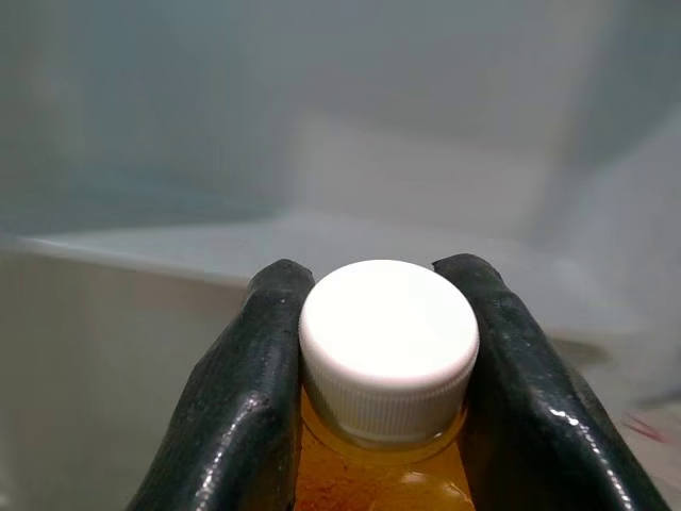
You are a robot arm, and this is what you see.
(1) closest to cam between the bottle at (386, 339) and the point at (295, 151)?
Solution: bottle at (386, 339)
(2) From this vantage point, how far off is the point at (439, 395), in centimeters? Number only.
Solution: 6.0
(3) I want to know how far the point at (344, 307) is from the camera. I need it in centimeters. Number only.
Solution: 6.8
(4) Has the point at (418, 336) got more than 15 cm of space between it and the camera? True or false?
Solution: false
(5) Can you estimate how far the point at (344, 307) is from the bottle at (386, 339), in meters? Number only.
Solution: 0.009
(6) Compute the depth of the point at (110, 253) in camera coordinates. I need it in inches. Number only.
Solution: 7.5
